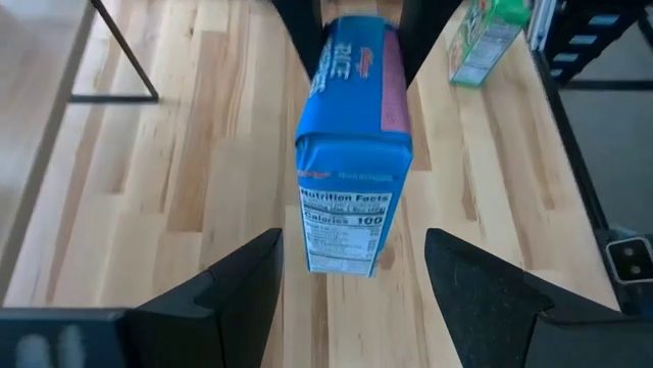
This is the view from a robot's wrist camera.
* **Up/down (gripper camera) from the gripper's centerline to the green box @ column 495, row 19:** Up.
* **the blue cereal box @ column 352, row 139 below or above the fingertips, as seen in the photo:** Above.
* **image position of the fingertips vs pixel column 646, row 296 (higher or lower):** Higher.
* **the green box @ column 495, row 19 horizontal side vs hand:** Right.
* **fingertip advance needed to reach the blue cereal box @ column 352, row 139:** 0.009 metres.
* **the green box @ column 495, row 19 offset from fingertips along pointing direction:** 0.311 metres.
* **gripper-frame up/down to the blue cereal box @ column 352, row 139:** 0.033 metres up.
